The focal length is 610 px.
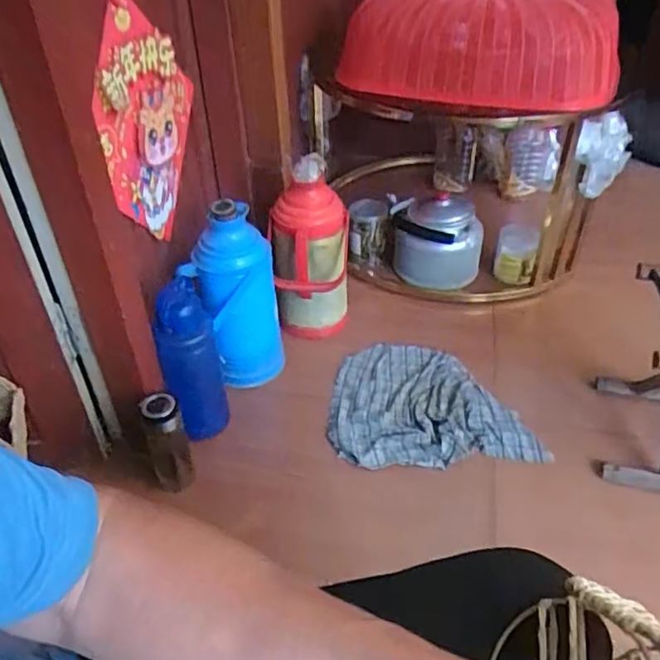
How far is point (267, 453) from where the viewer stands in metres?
1.137

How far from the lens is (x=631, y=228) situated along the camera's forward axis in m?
1.477

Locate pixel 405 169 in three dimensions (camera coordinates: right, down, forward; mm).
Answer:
(224, -480, 1837)

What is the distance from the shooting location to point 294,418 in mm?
1209

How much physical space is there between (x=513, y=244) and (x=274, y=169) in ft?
2.005

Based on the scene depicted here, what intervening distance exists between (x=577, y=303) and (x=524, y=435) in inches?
21.77

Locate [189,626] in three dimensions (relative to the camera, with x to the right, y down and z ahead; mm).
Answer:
(-73, 155, 320)

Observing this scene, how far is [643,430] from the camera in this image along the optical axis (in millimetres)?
1110

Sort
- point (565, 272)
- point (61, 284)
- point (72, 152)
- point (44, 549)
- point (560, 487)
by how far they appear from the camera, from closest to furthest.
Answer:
1. point (44, 549)
2. point (72, 152)
3. point (61, 284)
4. point (560, 487)
5. point (565, 272)

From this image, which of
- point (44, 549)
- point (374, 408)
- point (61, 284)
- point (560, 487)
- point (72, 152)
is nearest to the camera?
point (44, 549)

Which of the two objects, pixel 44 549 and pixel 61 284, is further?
pixel 61 284

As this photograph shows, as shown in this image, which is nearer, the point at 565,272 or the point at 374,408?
the point at 374,408

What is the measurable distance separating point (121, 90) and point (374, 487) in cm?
75.6

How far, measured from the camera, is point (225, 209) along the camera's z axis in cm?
102.8

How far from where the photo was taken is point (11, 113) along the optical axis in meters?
0.726

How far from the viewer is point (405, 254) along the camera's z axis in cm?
142.2

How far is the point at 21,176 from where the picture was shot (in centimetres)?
77.8

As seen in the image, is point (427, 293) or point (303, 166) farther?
point (427, 293)

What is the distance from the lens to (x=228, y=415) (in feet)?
3.871

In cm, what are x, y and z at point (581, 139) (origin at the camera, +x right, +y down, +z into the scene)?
(52.6, -39.7, 128.2)

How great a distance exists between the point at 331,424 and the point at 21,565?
0.849 metres

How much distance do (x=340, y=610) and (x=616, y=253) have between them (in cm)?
143.1

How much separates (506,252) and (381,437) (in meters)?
0.611
